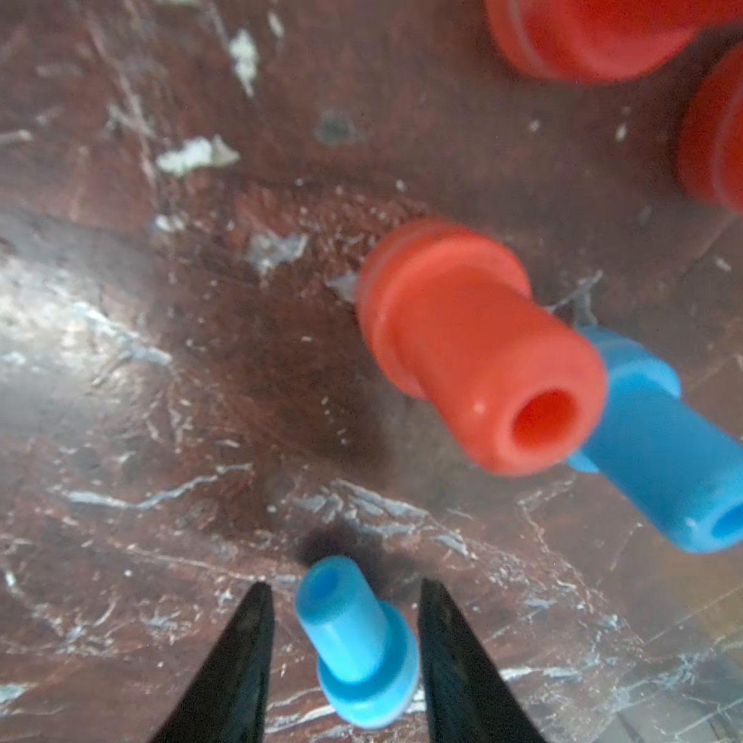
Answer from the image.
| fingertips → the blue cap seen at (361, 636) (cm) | 1 |
